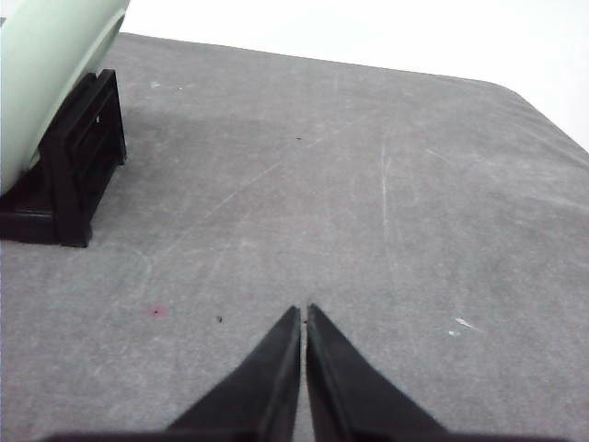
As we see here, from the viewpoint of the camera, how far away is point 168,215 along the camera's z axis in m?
0.314

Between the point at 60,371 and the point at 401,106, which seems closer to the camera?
the point at 60,371

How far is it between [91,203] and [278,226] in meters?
0.132

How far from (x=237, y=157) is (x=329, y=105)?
0.621 feet

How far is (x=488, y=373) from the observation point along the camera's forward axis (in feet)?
0.803

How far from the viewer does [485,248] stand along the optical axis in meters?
0.340

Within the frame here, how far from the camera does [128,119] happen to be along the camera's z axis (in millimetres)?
425

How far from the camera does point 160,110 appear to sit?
0.449 meters

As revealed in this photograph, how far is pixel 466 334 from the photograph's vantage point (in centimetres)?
26.5

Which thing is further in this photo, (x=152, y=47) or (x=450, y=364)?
(x=152, y=47)

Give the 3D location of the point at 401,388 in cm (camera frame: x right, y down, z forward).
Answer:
(5.4, 9.2, 22.8)

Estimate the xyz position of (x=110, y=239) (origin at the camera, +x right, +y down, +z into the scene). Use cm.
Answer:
(-13.1, 1.4, 28.6)

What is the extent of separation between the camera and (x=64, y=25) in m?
0.195

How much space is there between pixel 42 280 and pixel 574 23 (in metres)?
0.798

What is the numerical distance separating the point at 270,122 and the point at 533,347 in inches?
13.13

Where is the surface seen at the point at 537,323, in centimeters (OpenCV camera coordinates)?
(15.8, 7.0, 28.2)

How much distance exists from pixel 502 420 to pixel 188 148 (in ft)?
1.074

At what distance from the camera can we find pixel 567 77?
0.716 m

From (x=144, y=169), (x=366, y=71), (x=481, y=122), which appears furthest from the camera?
(x=366, y=71)

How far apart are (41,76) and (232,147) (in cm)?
22.5

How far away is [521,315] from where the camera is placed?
28.6 cm

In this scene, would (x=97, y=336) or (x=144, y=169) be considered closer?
(x=97, y=336)

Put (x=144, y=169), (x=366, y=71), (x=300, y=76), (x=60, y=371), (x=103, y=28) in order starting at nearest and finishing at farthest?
(x=60, y=371) → (x=103, y=28) → (x=144, y=169) → (x=300, y=76) → (x=366, y=71)
